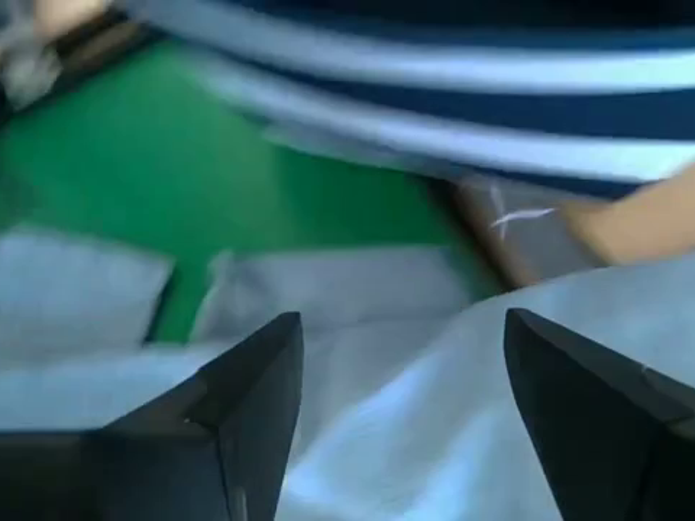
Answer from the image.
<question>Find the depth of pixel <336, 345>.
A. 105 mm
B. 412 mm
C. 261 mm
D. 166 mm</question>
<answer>B. 412 mm</answer>
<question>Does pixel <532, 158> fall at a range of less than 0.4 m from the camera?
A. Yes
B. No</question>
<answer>A. Yes</answer>
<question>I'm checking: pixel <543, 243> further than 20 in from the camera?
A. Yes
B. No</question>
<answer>B. No</answer>
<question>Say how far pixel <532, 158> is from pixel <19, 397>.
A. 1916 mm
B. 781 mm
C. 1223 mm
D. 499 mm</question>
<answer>D. 499 mm</answer>
